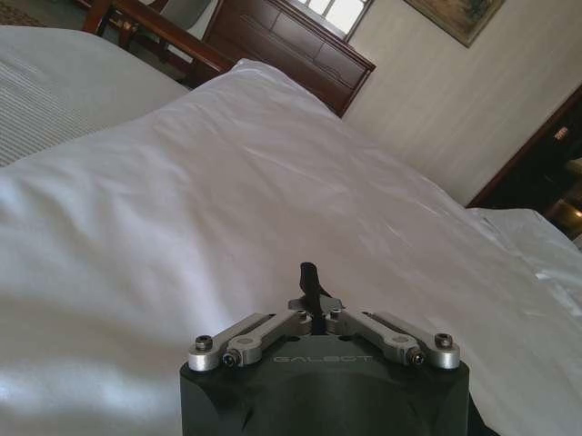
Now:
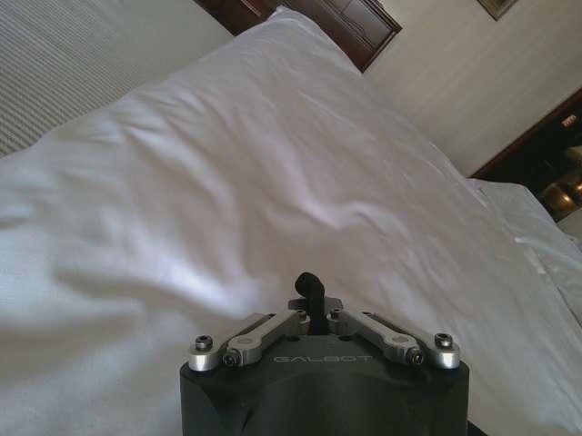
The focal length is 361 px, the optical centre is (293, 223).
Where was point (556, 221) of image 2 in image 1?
[573, 239]
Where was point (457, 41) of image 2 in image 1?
[433, 71]
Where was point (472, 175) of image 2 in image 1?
[471, 203]
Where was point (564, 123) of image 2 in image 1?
[557, 136]
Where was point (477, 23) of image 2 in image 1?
[450, 52]
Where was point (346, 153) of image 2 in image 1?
[306, 218]
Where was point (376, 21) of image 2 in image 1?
[349, 63]
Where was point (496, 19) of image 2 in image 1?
[468, 46]
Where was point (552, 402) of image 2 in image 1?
out of view
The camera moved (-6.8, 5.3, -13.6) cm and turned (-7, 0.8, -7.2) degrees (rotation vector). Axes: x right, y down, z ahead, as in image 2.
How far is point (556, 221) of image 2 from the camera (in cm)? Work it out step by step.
In image 1: (573, 239)
Lens distortion: small
With the camera's turn undone = (573, 239) rotated by (7, -0.8, 7.2) degrees = (563, 229)
Shift in y = 229 − 221 = 8 px, too small to triangulate
Estimated depth ≈ 228.5 cm
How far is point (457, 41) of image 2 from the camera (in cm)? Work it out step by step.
In image 1: (433, 71)
Lens distortion: small
With the camera's turn undone = (433, 71) rotated by (7, -0.8, 7.2) degrees = (457, 37)
Shift in y = 37 − 41 = -4 px, too small to triangulate
Estimated depth ≈ 290.5 cm
